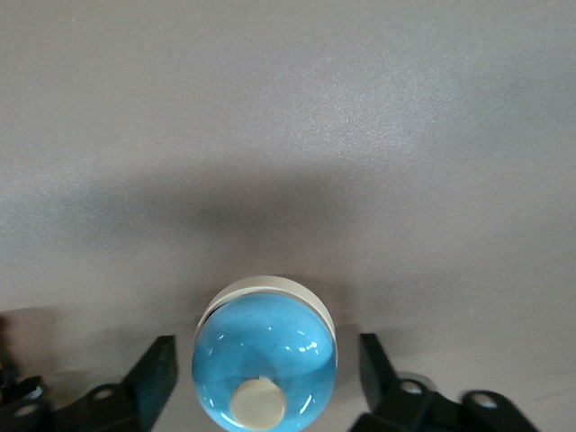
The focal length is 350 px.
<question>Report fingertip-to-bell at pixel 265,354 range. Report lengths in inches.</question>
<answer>1.7</answer>
